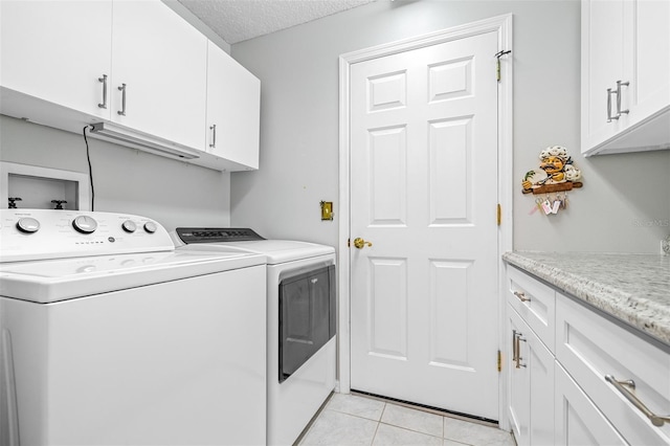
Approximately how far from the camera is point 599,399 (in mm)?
635

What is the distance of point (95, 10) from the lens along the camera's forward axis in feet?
3.73

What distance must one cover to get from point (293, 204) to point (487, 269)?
1.29 meters

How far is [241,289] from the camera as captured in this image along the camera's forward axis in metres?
1.13

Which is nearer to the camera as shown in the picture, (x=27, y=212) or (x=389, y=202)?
(x=27, y=212)

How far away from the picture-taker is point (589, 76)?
1.39 m

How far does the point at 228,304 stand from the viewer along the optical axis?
3.51ft

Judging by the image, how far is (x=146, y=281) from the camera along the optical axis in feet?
2.59

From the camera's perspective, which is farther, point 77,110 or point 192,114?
point 192,114

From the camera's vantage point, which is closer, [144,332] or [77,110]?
[144,332]

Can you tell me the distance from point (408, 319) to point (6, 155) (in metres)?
2.04

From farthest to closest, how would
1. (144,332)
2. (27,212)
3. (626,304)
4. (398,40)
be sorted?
(398,40) → (27,212) → (144,332) → (626,304)

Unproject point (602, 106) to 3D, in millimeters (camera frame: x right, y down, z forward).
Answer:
(1130, -493, 1267)

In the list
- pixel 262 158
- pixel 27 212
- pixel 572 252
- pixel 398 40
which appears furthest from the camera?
pixel 262 158

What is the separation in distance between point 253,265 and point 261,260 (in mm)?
50

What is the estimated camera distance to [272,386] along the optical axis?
1280 millimetres

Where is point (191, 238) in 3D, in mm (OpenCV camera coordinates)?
(-789, 83, 1644)

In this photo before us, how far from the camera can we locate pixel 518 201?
159 cm

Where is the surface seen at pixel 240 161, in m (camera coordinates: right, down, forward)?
(-0.61, -0.40, 1.94)

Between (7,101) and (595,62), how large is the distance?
2.32m

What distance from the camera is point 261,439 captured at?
4.05 feet

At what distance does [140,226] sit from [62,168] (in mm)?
429

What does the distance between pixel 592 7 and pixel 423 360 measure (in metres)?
1.95
